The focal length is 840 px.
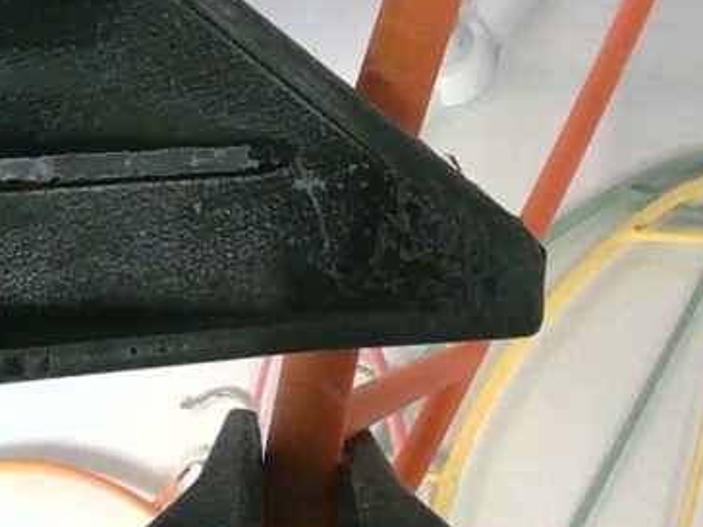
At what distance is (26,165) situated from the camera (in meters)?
0.098

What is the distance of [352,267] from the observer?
0.336 feet

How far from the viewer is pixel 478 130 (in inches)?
21.15

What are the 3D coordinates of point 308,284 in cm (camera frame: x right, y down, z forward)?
(-0.5, 0.3, 10.2)

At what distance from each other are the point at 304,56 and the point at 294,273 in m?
0.026

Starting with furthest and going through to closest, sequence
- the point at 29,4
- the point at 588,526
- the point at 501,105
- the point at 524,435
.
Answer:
the point at 501,105 > the point at 524,435 > the point at 588,526 > the point at 29,4

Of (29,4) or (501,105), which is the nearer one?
(29,4)

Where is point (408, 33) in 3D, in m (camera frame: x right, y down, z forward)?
(0.007, -0.028, 0.107)

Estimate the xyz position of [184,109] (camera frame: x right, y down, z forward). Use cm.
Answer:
(-2.0, -1.8, 10.0)

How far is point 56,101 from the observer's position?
99mm

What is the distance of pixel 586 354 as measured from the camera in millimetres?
440

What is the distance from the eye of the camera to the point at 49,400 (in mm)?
536

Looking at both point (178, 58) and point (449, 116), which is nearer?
point (178, 58)

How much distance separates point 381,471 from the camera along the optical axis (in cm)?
11.0

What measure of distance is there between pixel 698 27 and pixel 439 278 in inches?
19.21

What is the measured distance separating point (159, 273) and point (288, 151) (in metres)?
0.021

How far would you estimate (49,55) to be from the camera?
9.9cm

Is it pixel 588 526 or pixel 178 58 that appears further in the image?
pixel 588 526

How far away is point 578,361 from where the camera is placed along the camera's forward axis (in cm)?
44.0

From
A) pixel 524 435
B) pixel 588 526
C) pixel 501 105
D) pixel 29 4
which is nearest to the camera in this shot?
pixel 29 4

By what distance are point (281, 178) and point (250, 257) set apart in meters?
0.010

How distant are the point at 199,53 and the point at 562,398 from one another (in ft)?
1.206

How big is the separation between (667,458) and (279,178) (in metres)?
0.356
